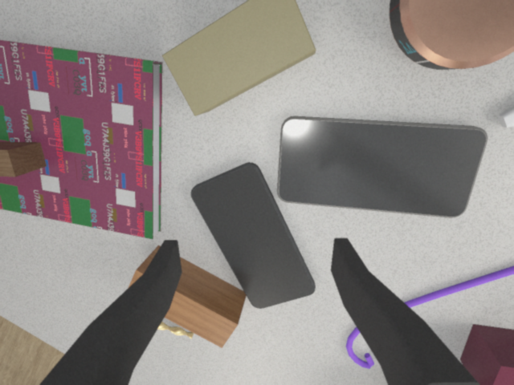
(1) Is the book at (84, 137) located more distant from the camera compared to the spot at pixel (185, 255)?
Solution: No
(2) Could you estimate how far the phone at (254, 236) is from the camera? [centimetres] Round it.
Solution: 28 centimetres
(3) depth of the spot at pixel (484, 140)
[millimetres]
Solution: 222 millimetres
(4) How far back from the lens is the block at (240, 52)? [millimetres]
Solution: 202 millimetres
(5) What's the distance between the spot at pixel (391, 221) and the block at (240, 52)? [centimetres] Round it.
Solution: 19 centimetres
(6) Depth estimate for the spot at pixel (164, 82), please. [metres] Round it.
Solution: 0.25 metres
